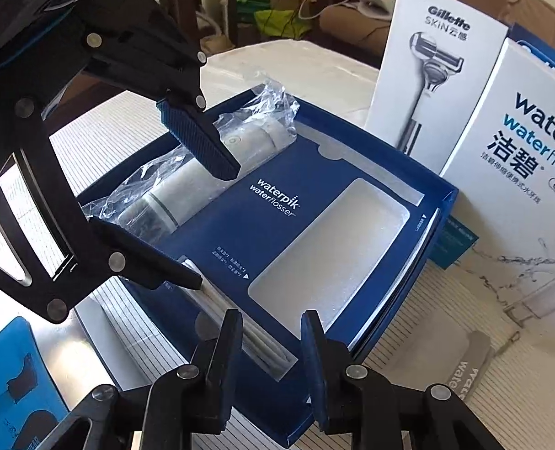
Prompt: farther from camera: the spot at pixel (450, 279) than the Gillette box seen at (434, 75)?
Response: yes

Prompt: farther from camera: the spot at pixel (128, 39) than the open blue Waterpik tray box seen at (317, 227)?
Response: no

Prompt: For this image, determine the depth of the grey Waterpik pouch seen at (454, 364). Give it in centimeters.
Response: 18 centimeters

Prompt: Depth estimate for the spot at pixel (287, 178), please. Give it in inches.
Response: 8 inches

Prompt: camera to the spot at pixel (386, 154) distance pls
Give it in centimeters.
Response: 21 centimeters

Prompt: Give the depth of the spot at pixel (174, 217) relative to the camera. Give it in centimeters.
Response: 17 centimeters

